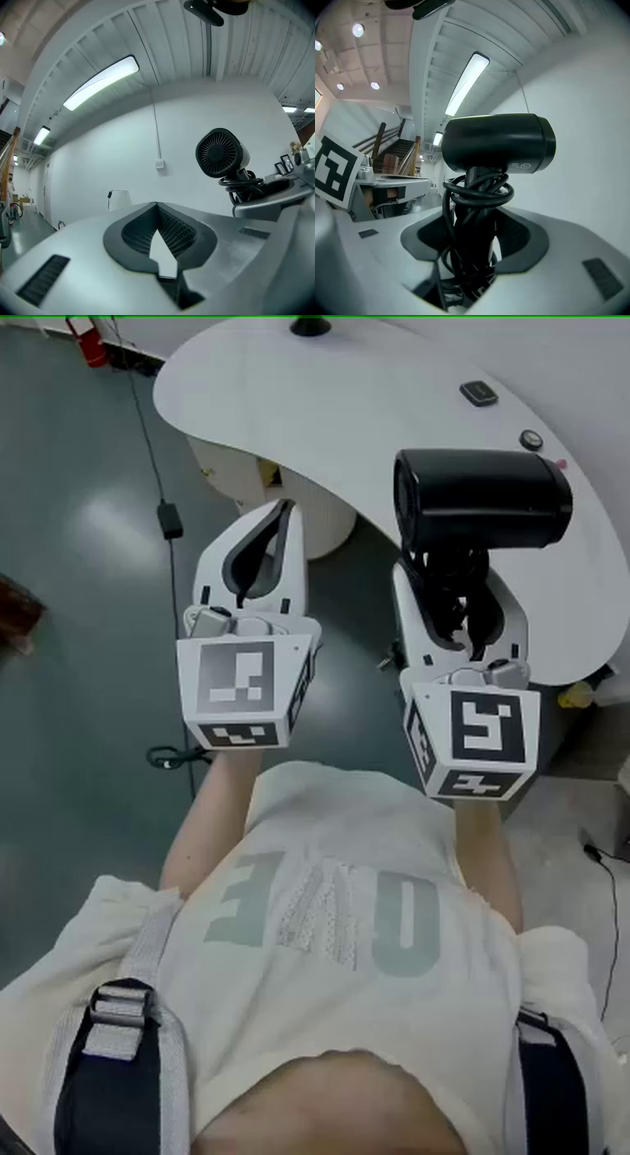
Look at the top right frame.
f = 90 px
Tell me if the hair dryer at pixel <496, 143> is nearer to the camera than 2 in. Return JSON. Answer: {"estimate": false}
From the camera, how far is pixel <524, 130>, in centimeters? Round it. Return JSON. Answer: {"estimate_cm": 9}
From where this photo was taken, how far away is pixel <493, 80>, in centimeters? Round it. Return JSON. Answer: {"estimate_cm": 113}
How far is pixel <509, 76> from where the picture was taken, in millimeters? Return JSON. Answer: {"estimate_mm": 967}
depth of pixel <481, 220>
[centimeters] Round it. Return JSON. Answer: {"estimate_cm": 8}
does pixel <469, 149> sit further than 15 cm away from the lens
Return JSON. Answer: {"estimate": false}
